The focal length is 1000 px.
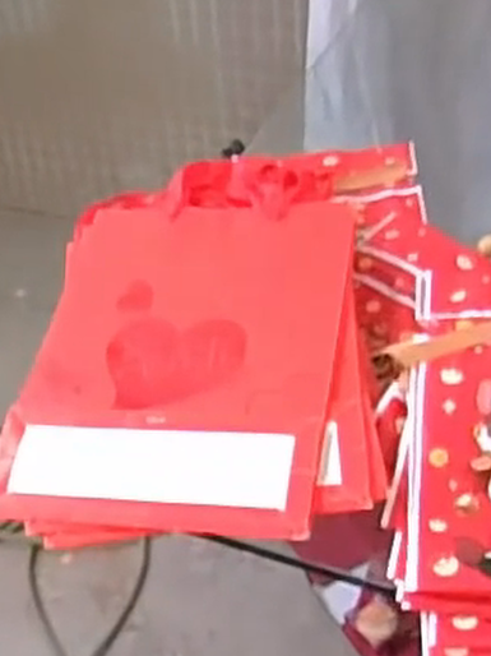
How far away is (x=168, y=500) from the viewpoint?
21.38 inches

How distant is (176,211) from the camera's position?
71.3cm

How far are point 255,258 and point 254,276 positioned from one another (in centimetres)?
1.7

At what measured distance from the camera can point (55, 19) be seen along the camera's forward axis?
1.415 metres

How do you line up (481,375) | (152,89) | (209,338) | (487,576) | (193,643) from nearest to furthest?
(487,576), (481,375), (209,338), (193,643), (152,89)

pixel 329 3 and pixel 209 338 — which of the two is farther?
pixel 329 3

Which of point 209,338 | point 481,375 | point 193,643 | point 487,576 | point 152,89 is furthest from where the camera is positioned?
point 152,89

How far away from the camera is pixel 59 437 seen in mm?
577

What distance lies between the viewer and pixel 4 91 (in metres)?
1.502

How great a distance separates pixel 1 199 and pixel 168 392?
108.1 cm

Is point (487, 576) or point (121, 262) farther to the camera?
point (121, 262)

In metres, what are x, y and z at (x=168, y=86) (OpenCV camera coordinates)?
(-0.105, -0.330, 1.394)

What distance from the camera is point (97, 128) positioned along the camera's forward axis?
1.476 metres

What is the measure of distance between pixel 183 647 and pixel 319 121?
612 mm

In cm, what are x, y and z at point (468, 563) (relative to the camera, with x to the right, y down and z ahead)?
(11.5, 12.1, 50.8)

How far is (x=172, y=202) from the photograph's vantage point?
732 millimetres

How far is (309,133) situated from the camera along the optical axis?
47.15 inches

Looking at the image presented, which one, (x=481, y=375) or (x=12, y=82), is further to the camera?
(x=12, y=82)

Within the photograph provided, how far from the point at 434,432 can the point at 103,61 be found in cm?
101.4

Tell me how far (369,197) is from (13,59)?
0.866 metres

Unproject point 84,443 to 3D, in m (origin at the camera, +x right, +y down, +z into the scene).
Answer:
(-0.092, 0.066, 0.573)

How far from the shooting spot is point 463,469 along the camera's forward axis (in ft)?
1.798

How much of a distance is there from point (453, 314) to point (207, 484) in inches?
7.22
